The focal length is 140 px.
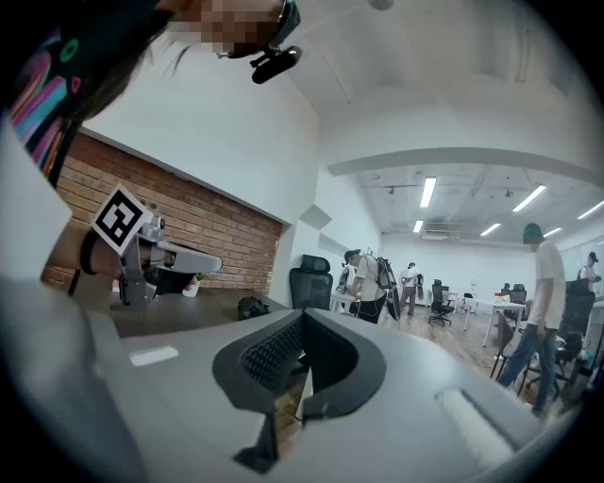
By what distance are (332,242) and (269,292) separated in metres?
1.262

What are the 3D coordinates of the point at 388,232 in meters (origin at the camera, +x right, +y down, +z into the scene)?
(3.100, -0.260, 4.829)

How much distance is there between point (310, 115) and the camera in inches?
59.01

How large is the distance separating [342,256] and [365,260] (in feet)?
3.181

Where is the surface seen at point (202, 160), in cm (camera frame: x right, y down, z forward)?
(-60.5, -46.6, 66.9)

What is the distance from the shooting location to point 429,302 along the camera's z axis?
3.486 meters

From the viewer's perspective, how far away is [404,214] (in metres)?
3.959

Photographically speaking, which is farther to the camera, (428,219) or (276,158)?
(428,219)

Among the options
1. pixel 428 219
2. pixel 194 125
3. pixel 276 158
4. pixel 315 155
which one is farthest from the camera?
pixel 428 219

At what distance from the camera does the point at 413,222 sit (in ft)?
13.654

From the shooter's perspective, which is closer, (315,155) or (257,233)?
(257,233)

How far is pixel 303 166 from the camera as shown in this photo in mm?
1437

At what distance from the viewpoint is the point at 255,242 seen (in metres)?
1.185

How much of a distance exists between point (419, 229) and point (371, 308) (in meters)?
4.146

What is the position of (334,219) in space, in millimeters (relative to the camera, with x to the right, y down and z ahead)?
(447, -304, 2095)

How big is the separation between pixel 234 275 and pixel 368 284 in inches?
60.69

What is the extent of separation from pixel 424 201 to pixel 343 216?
216.5cm

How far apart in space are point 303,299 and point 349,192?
2.234 m

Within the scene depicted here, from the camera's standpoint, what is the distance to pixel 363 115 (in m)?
1.284

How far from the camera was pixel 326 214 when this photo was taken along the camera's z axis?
1.453 metres

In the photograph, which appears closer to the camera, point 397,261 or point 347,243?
point 347,243

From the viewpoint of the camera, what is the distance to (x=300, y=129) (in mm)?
1361

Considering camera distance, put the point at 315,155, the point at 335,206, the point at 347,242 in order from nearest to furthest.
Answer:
the point at 315,155, the point at 335,206, the point at 347,242
